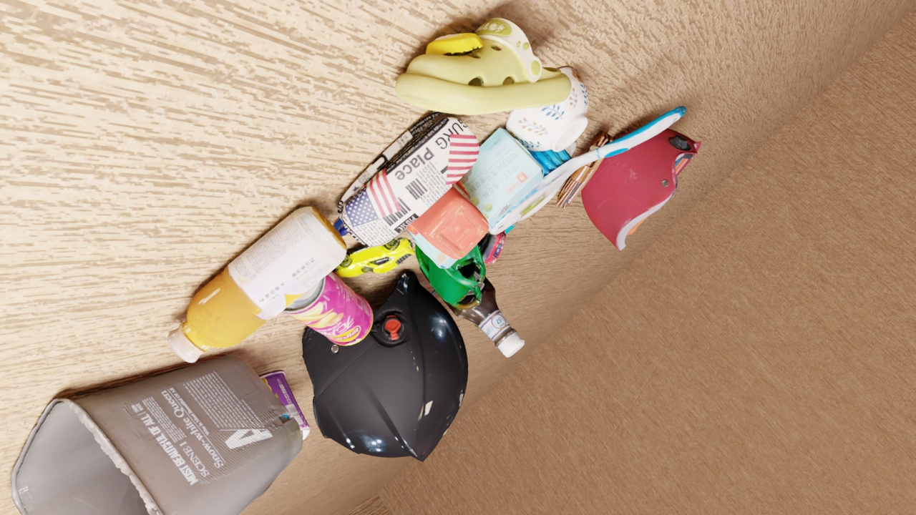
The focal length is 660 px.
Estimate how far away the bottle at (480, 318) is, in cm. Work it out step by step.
Endpoints: (484, 281), (522, 347)
Real span ≈ 11.5 cm
Span in pixels = √((522 − 484)² + (347 − 281)²) = 76 px
Distance from the camera = focal length × real span ÷ span in pixels = 660 × 11.5 ÷ 76 = 99.9 cm
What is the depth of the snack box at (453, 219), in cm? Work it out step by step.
Endpoints: (423, 251), (475, 206)
Real span ≈ 7.7 cm
Span in pixels = √((475 − 423)² + (251 − 206)²) = 69 px
Distance from the camera = focal length × real span ÷ span in pixels = 660 × 7.7 ÷ 69 = 73.7 cm
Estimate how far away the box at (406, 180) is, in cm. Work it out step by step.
Endpoints: (341, 235), (462, 123)
Real span ≈ 16.7 cm
Span in pixels = √((462 − 341)² + (235 − 123)²) = 165 px
Distance from the camera = focal length × real span ÷ span in pixels = 660 × 16.7 ÷ 165 = 66.8 cm
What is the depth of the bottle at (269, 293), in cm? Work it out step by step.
Endpoints: (174, 352), (332, 225)
Real span ≈ 19.7 cm
Span in pixels = √((332 − 174)² + (352 − 225)²) = 203 px
Distance from the camera = focal length × real span ÷ span in pixels = 660 × 19.7 ÷ 203 = 64.0 cm
